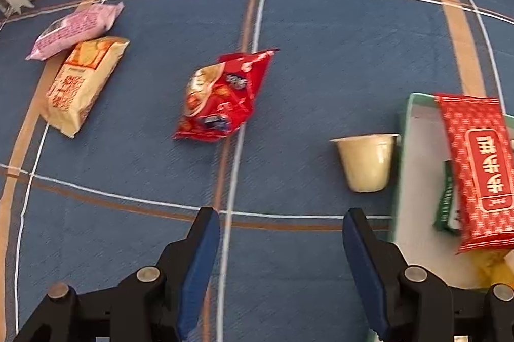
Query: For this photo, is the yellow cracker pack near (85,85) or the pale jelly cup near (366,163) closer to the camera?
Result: The pale jelly cup is closer.
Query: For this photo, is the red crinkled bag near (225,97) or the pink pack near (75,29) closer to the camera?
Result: The red crinkled bag is closer.
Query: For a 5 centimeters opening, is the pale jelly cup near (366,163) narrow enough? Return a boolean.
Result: true
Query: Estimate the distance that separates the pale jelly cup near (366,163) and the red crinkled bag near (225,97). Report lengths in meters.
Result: They're about 0.101 meters apart.
